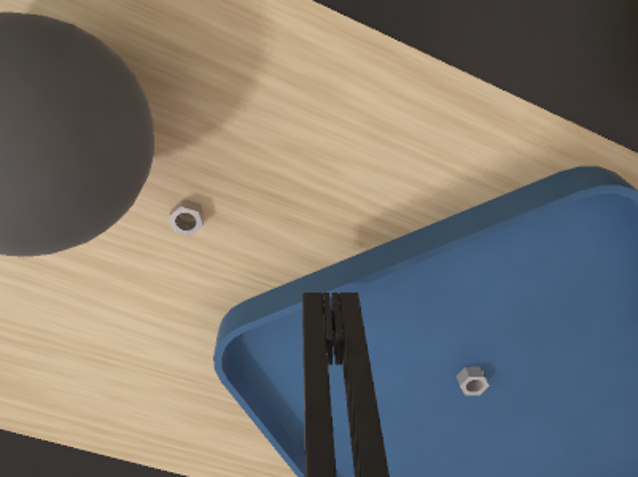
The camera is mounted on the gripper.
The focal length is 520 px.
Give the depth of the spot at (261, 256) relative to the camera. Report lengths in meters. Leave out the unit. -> 0.178
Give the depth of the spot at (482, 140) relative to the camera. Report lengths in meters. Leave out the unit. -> 0.158
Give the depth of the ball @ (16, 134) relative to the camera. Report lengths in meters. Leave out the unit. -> 0.096
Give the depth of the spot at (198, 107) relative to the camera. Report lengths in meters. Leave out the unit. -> 0.148
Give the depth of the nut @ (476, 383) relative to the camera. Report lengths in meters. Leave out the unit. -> 0.209
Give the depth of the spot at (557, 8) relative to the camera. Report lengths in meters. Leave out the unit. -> 0.139
